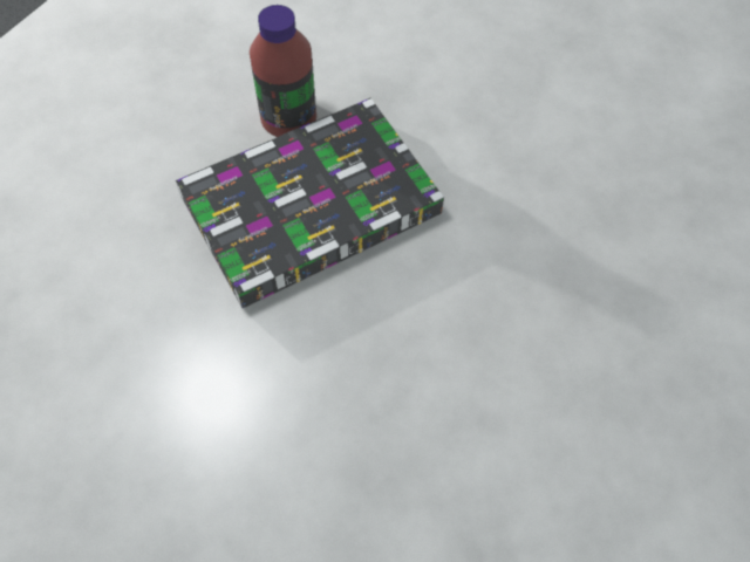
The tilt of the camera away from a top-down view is 29°.
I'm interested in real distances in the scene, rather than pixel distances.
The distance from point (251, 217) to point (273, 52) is 13.5 cm.
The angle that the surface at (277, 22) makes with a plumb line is 90°.
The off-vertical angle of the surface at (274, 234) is 90°.
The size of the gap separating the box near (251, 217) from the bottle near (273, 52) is 1.0 cm.
